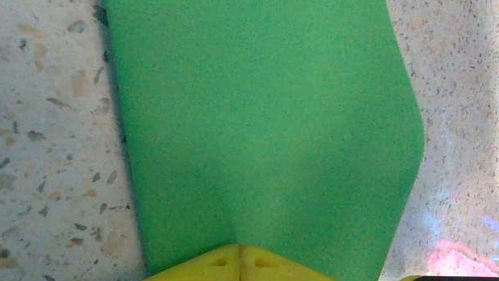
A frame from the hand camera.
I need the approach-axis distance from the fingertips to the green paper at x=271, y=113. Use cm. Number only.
2.1
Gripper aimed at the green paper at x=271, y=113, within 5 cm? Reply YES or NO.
YES
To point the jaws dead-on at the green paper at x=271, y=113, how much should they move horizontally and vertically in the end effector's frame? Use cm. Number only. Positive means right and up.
(0.9, 3.9)
